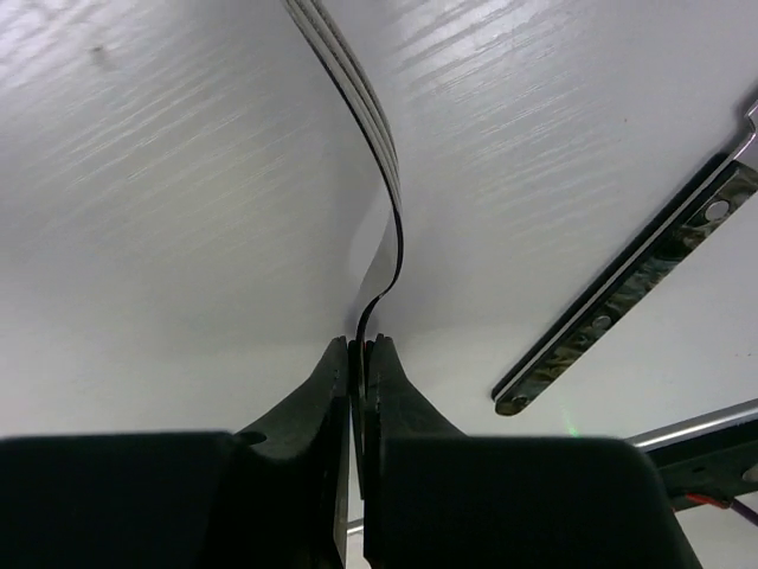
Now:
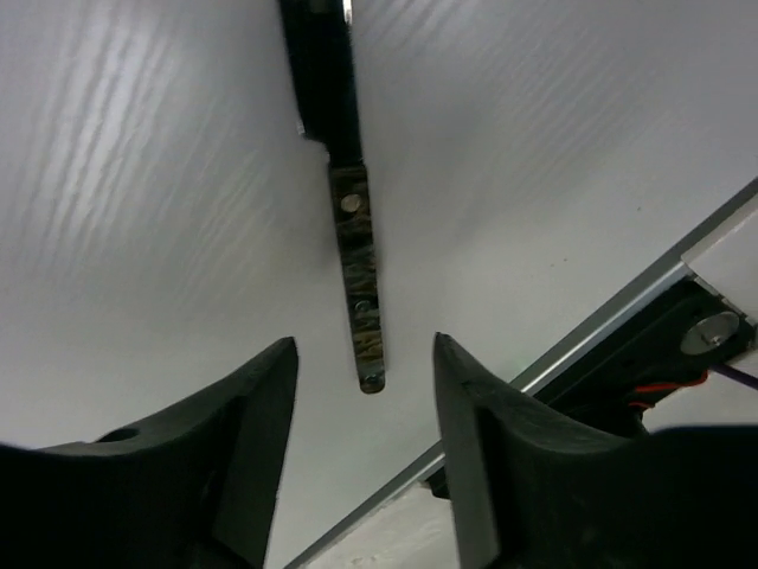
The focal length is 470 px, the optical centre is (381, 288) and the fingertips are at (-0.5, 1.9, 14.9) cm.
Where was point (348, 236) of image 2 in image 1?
[677, 241]
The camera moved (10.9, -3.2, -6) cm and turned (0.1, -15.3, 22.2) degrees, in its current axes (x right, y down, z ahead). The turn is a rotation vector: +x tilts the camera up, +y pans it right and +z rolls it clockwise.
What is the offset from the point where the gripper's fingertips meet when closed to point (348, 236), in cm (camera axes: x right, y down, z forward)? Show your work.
Same point in image 1: (677, 241)
Lens distortion: small
Without the rotation = (677, 241) rotated by (-0.1, 15.3, -22.2) degrees = (835, 69)
Disparity in x = 835 - 348 = 487 px
Pixels from centre = 835 - 381 = 454 px
Depth = (focal length × move right - pixels from centre × move ahead) / disparity = (470 × 10.9 - 454 × (-6)) / 487 = (5123 - (-2724)) / 487 = 7847 / 487 = 16.1 cm
Right of the camera = (x - centre x) × depth / focal length = (348 - 381) × 16.1 / 470 = -1.1 cm
Down from the camera = (y - centre y) × depth / focal length = (236 - 288) × 16.1 / 470 = -1.8 cm
From the fingertips = (right, down, depth) - fingertips = (-1.1, -1.8, 16.1) - (-0.5, 1.9, 14.9) = (-0.6, -3.7, 1.2) cm
Between the fingers? no
